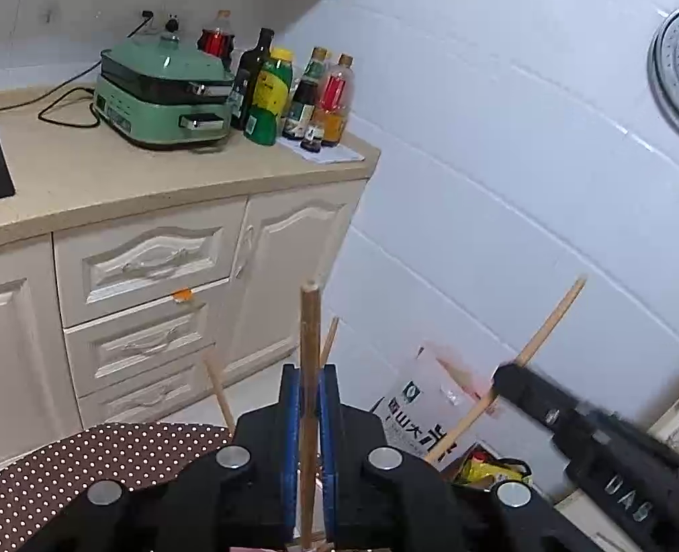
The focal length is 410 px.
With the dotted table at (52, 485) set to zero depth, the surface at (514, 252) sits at twenty-four inches.
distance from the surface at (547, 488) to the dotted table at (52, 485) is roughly forty-six inches
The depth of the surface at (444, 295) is forty-one inches.
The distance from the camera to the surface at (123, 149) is twenty-eight inches.
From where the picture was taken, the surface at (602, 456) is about four inches away.
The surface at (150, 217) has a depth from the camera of twenty-five inches.
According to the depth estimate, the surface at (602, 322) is thirty-one inches from the camera.
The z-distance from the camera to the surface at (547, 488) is thirty-seven inches.
